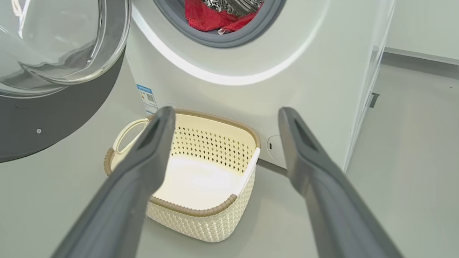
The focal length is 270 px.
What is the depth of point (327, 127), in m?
0.487
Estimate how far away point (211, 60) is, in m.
0.572
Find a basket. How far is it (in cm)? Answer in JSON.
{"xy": [214, 180], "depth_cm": 64.7}
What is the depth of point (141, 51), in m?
0.671
